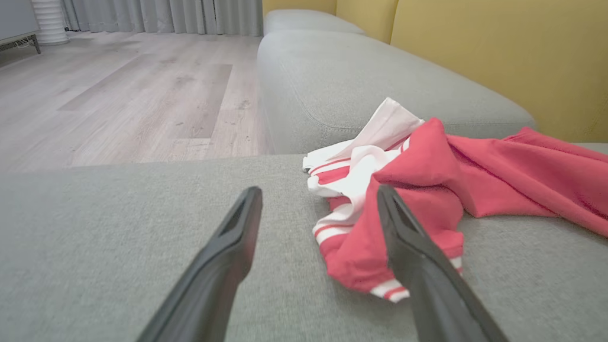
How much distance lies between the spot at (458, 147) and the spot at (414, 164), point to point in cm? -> 9.9
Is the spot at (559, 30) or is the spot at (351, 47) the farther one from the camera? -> spot at (351, 47)
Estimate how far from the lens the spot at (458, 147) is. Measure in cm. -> 27.4
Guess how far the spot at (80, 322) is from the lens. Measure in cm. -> 16.6
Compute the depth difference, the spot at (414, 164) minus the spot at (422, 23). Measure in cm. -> -97.1
